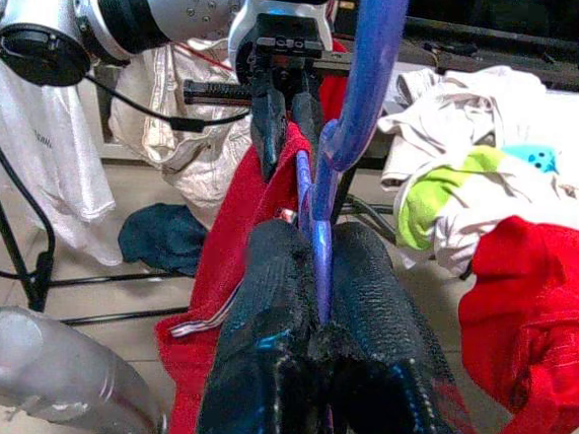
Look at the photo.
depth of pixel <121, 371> 20.2 inches
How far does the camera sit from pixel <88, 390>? 17.7 inches
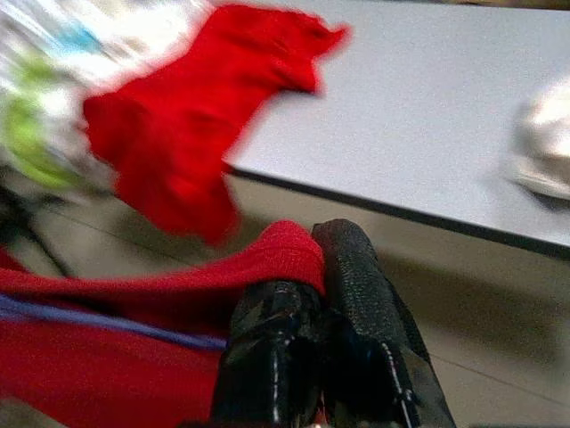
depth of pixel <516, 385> 35.1 inches
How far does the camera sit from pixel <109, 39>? 22.4 inches
